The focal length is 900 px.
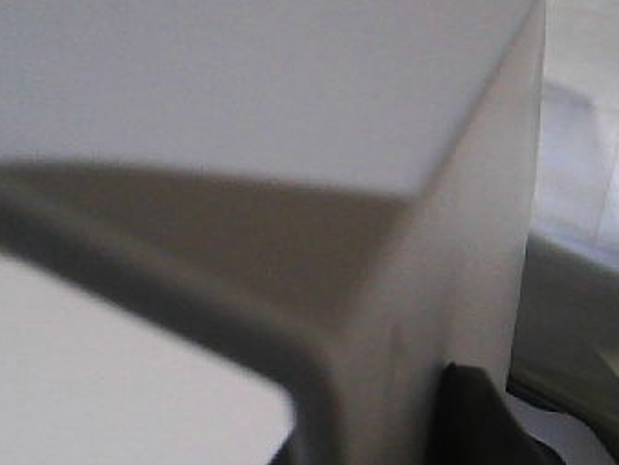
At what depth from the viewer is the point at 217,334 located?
0.085 m

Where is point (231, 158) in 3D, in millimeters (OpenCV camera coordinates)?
(-10, -10, 125)

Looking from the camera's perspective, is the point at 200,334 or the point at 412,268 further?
the point at 412,268

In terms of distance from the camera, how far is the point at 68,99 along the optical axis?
13.4cm

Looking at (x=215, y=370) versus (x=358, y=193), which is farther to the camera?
(x=215, y=370)

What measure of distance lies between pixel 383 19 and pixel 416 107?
7.7 cm

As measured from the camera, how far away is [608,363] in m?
0.808

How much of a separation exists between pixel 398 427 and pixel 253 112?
0.202 feet

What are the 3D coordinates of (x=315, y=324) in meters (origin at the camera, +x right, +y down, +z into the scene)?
(0.001, 0.009, 0.085)

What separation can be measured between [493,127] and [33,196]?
11.1 cm

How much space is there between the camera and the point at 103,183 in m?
0.107

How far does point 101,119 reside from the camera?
0.425 feet

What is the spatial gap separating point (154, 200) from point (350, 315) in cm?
3.0

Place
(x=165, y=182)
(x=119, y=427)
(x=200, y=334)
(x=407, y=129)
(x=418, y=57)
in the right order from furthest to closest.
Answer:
(x=119, y=427) > (x=418, y=57) > (x=407, y=129) > (x=165, y=182) > (x=200, y=334)

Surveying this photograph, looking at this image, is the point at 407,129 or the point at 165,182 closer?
the point at 165,182

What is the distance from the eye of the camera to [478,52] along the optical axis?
20.2 cm

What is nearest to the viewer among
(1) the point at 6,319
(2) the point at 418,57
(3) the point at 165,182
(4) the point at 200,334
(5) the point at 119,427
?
(4) the point at 200,334

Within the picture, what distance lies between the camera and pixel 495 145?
194 mm

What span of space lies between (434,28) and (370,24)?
0.021 metres

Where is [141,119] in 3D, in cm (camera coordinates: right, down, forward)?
(-2.4, -1.6, 13.2)

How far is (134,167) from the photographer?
4.49 inches

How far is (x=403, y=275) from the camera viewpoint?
0.361 feet
